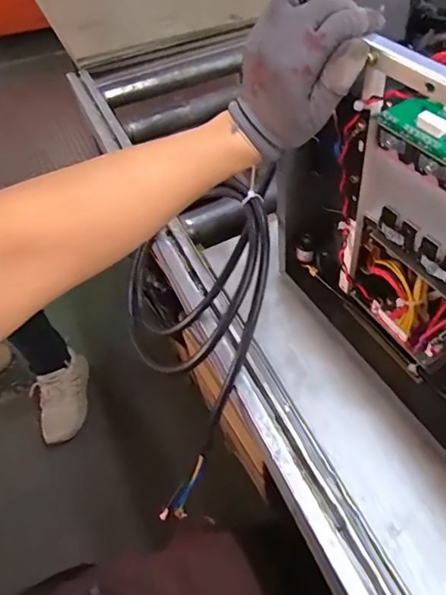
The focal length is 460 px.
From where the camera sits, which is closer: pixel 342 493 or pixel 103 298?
pixel 342 493

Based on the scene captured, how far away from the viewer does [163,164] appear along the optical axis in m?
0.33

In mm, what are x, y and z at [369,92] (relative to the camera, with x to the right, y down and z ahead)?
(111, -154, 312)

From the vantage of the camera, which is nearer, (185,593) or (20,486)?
(185,593)

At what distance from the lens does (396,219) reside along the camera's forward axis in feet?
1.23

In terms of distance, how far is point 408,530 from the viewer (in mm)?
389

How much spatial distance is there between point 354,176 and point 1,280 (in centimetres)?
27.7

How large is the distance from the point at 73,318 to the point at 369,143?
48.29 inches

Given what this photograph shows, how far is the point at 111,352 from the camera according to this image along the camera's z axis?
1.42 m

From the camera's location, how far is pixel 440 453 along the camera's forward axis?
1.375 ft

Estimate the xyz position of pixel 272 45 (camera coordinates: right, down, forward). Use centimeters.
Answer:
(3.7, -18.6, 30.9)

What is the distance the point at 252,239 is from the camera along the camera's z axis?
1.596 feet

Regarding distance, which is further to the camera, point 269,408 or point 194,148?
point 269,408

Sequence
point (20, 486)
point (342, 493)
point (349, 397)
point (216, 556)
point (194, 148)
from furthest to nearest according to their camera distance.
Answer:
1. point (20, 486)
2. point (216, 556)
3. point (349, 397)
4. point (342, 493)
5. point (194, 148)

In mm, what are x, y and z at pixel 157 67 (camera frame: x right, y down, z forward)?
(-145, -531, 996)

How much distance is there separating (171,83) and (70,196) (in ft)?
2.46

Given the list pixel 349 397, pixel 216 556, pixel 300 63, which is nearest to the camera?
pixel 300 63

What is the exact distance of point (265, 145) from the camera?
359 mm

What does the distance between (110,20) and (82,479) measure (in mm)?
1368

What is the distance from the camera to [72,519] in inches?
50.66

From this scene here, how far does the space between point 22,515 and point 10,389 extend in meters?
0.32

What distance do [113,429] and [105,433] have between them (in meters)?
0.02

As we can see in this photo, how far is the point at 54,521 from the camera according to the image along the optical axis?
1283 millimetres
